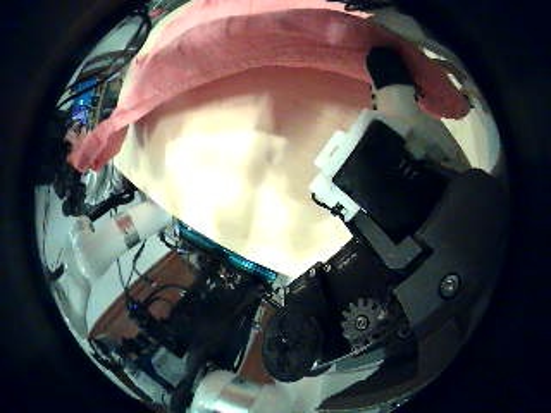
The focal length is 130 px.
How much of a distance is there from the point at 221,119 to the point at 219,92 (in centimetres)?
4.2

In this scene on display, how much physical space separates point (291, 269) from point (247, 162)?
185 millimetres

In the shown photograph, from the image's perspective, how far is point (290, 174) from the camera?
0.151 meters

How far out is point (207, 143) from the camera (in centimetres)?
16.6

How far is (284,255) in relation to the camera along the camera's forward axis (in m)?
0.199

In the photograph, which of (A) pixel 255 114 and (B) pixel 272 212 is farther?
(B) pixel 272 212

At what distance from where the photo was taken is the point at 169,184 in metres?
0.224

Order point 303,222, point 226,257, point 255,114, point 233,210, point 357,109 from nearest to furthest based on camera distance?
point 357,109, point 255,114, point 303,222, point 233,210, point 226,257

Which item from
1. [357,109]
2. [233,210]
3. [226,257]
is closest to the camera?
[357,109]

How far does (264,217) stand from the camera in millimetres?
184

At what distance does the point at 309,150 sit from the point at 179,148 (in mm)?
209

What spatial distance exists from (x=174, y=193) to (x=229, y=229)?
0.473 feet

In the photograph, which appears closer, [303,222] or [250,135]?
[250,135]

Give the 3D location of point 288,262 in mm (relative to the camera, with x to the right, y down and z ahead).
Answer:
(29, 99, 203)

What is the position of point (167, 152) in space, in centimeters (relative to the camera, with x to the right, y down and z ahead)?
(-19.7, -9.7, 19.5)

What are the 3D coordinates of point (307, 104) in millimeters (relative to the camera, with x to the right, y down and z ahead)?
(39, -107, 115)

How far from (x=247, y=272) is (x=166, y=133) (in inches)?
14.54

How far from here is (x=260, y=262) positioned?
220 millimetres

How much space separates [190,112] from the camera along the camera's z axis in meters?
0.154

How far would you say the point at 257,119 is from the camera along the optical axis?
136 mm

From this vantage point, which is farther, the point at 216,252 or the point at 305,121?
the point at 216,252

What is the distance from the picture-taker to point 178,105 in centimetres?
15.4

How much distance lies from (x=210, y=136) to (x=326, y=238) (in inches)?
8.48
